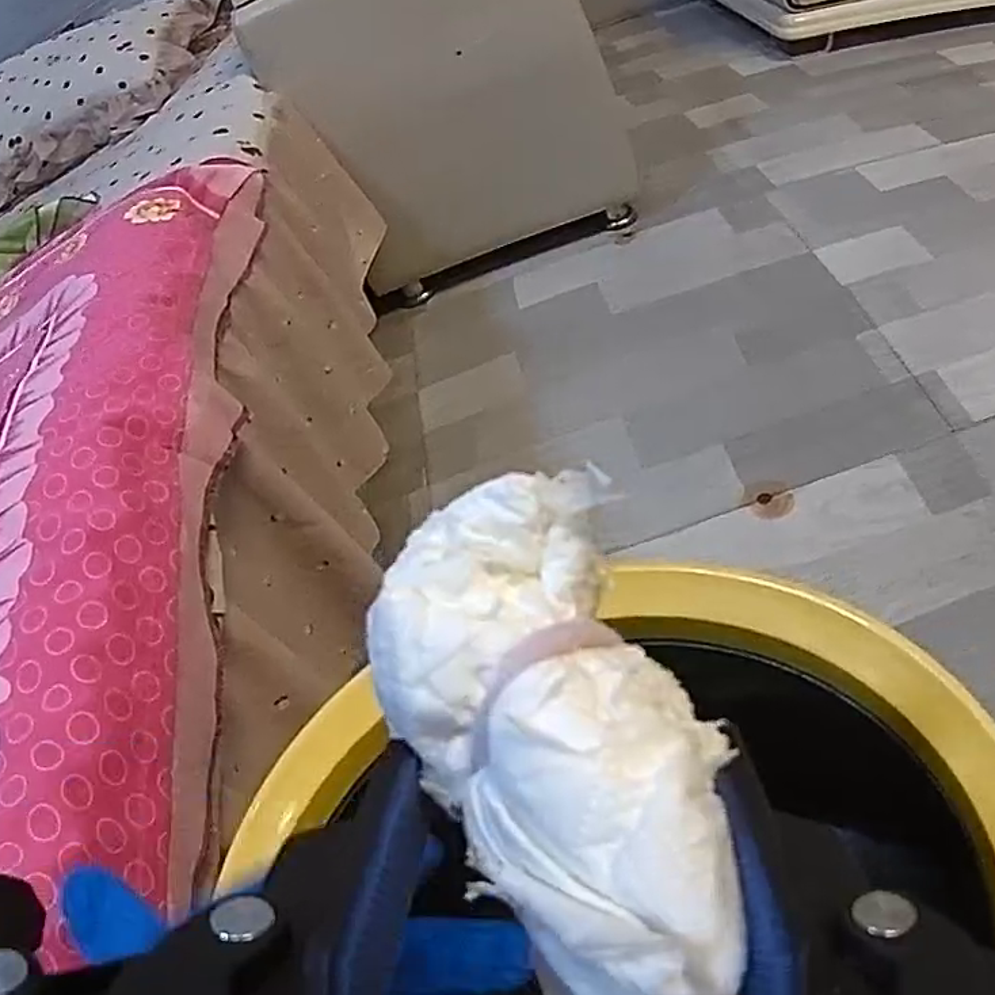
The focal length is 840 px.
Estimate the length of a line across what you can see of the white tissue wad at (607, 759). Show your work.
True span ≈ 3.4 cm
Edge pixels: (462, 827), (697, 718)
Apparent span = √((697 − 462)² + (827 − 718)²) = 259 px
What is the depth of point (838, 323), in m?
0.99
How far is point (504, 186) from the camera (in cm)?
117.6
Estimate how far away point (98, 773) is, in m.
0.29
